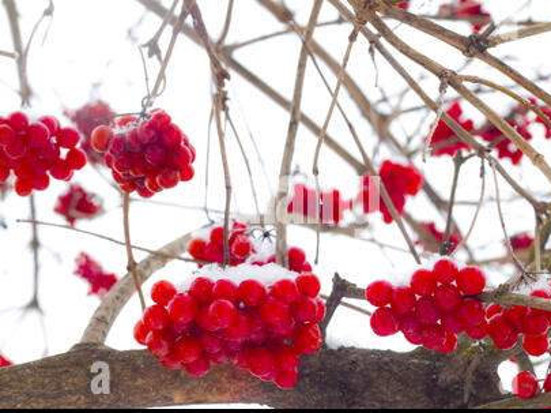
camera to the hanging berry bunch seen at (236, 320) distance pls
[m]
It's about 0.315 meters away.
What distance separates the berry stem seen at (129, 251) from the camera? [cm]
That's 36.4 centimeters.
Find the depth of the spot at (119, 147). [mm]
Roughly 347 millimeters.
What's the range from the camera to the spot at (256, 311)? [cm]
Maybe 32.3 centimeters.
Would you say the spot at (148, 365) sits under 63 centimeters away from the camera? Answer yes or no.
Yes.
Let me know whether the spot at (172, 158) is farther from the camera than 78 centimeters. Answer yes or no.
No.
